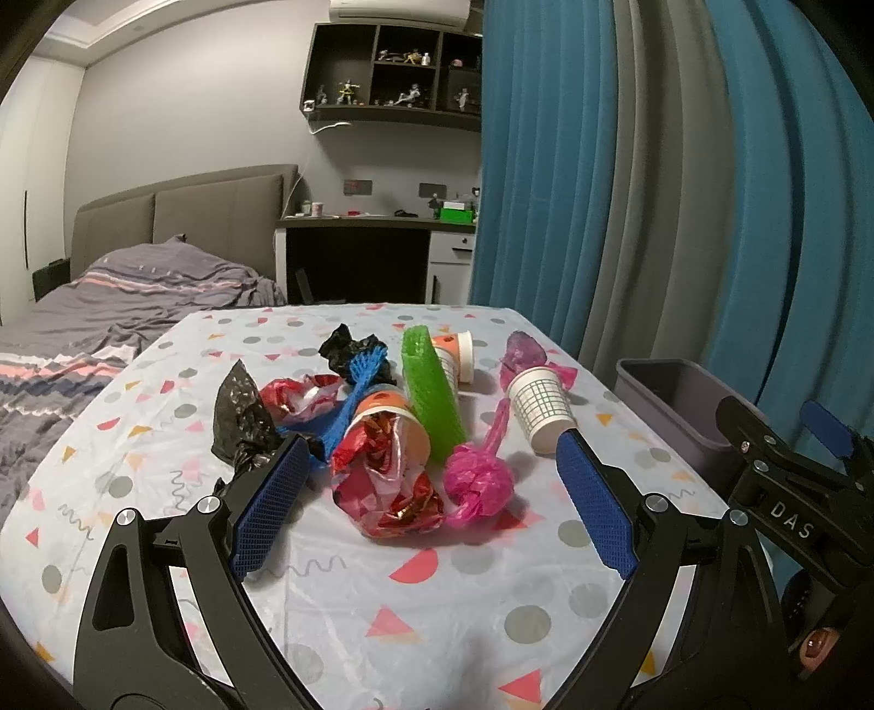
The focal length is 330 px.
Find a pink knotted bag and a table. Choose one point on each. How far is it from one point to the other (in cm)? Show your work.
Pink knotted bag: at (480, 480), depth ~ 23.5 cm
Table: at (437, 601), depth ~ 17.6 cm
Difference in the image plane ~ 7.8 cm
Depth difference = 23.5 - 17.6 = 5.9 cm
Total distance = sqrt(difference in the image plane**2 + depth difference**2) = sqrt(7.8**2 + 5.9**2) = 9.8 cm
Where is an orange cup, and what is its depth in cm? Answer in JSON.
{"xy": [410, 425], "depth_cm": 25.7}
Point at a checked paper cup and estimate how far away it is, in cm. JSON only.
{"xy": [543, 409], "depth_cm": 32.0}
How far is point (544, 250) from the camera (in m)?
0.91
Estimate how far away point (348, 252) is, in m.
1.68
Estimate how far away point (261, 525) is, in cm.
7.1
